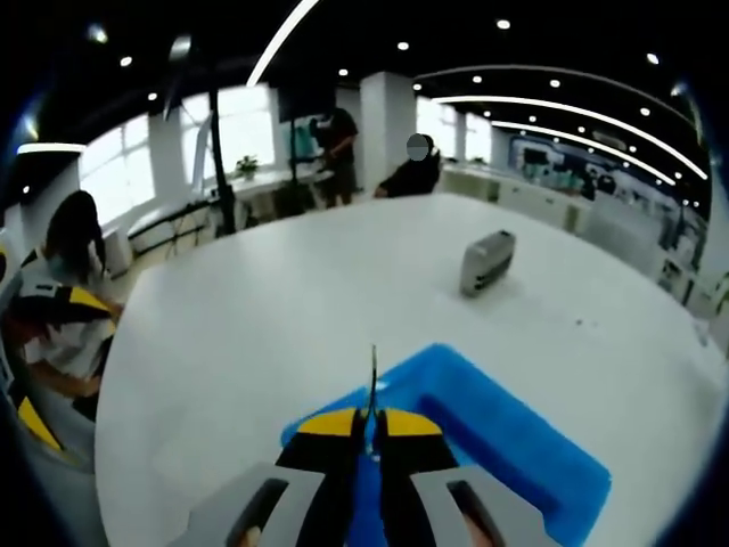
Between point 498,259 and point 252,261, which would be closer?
point 498,259

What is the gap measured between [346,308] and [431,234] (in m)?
0.303

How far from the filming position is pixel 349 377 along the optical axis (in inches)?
7.93

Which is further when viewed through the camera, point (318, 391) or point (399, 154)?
point (399, 154)

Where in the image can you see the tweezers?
(373, 369)

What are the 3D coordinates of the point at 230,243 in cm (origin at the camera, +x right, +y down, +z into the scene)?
(-32.8, -11.0, 50.3)

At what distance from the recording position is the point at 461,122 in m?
4.379

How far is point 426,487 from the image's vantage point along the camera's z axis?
0.148 feet

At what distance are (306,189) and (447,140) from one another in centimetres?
428.1

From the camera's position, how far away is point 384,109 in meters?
2.751

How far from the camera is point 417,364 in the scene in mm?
150

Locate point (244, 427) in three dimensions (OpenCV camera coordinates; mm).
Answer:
(-99, 111, 152)

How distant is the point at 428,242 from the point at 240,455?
1.486 feet

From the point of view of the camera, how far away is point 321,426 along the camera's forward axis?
8.0 cm

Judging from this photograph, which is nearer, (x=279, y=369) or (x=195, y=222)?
(x=279, y=369)

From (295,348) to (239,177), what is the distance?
2847 millimetres

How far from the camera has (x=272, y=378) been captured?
197mm

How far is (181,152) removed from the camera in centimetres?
243.6
